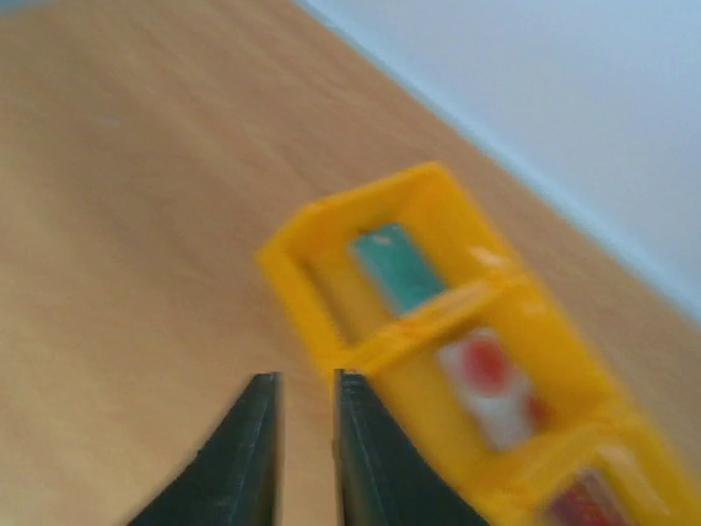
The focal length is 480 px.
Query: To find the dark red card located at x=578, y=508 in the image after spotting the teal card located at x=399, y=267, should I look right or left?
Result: right
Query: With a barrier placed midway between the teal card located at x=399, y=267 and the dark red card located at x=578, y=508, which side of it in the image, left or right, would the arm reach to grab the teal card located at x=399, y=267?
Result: left
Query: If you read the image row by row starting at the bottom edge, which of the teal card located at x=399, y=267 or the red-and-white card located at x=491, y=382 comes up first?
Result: the red-and-white card
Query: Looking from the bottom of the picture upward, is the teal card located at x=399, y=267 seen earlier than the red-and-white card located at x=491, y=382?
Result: no
